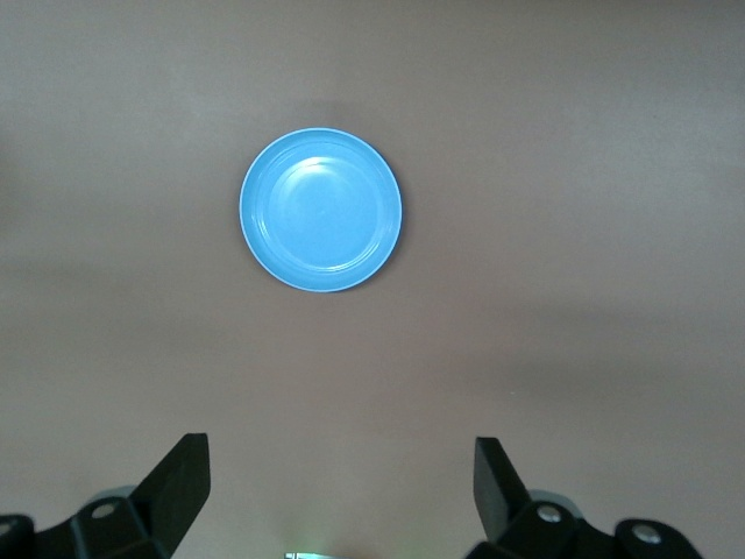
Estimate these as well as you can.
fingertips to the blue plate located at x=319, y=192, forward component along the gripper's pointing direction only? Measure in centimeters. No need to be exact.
Approximately 41 cm
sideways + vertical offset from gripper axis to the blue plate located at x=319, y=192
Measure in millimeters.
Left: 55 mm and up: 123 mm
